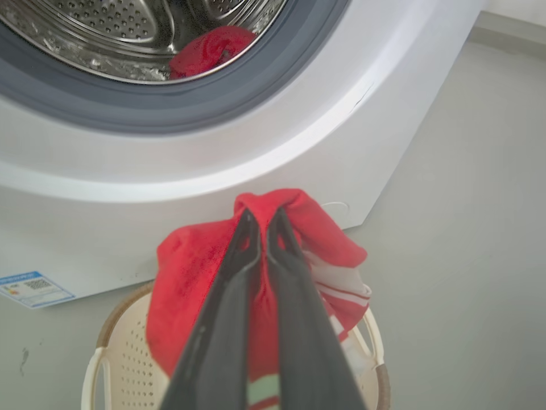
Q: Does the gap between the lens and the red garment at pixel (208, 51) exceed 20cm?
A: Yes.
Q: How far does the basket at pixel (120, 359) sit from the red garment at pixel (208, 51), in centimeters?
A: 40.5cm.
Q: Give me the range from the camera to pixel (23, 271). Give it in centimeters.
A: 35.5cm.
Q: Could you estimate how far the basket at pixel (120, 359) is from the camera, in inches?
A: 13.1in.
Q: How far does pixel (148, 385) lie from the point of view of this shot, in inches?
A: 15.2in.
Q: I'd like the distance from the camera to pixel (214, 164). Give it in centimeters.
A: 33.3cm.
